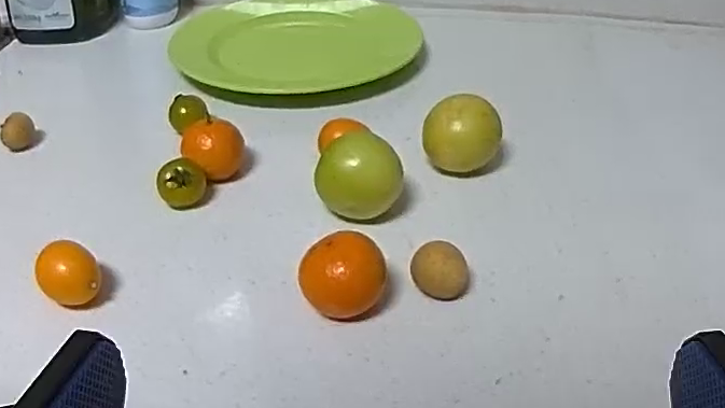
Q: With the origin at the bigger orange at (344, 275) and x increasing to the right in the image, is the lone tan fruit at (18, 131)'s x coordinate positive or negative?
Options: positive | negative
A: negative
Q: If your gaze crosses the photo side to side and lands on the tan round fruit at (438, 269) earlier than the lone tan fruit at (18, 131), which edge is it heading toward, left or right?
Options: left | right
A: left
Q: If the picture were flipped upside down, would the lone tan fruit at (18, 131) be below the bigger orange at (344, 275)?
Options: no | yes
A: yes
